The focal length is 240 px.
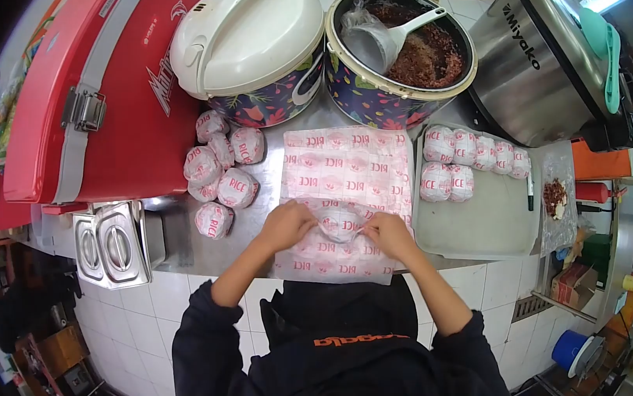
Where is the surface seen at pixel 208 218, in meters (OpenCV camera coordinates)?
(-0.218, 0.037, 0.447)

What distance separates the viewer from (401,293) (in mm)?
481

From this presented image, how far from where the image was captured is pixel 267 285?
608 mm

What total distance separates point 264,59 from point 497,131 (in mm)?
544

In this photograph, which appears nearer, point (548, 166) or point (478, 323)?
point (478, 323)

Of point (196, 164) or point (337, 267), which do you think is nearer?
point (196, 164)

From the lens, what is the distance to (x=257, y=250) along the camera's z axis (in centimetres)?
37.3

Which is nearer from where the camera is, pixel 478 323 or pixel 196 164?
pixel 478 323

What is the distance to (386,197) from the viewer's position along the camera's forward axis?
1.556 ft

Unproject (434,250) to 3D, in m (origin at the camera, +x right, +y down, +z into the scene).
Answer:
(0.258, 0.113, 0.472)

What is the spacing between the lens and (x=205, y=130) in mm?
451

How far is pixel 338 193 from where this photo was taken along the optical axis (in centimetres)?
47.6

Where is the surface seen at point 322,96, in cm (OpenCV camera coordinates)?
(1.1, -23.3, 51.5)

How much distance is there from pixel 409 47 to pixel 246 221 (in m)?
0.506

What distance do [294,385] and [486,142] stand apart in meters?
0.570

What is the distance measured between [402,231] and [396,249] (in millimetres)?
35

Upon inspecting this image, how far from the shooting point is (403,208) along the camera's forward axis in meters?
0.470

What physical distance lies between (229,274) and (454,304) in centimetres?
37.4

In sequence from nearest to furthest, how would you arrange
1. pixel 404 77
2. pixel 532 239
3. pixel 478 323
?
1. pixel 478 323
2. pixel 404 77
3. pixel 532 239

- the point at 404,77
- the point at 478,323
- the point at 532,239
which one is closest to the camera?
the point at 478,323

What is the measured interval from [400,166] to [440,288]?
0.838ft

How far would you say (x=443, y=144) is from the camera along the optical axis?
0.430 metres

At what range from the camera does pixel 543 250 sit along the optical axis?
44.7 cm
